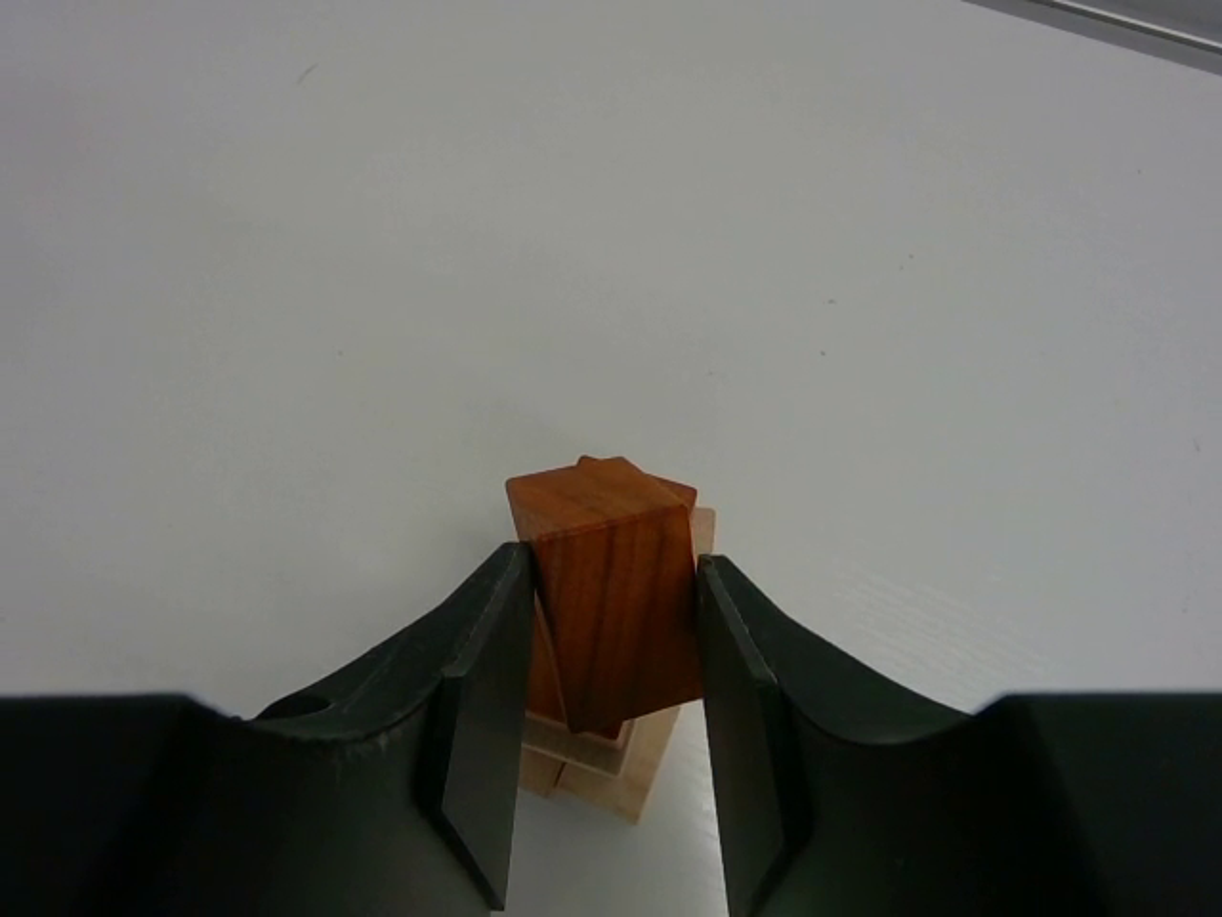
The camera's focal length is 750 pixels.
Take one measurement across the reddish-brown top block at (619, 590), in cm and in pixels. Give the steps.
True span: about 5.6 cm
Edge pixels: (594, 461), (644, 714)
Span in the image = sqrt((644 - 594)^2 + (714 - 461)^2) = 258 px
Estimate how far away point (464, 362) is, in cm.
27.5
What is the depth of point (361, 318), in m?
0.284
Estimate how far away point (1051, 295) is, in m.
0.287
